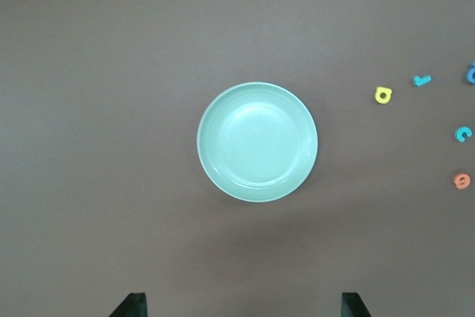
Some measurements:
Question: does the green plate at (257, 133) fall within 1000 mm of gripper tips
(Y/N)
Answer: Y.

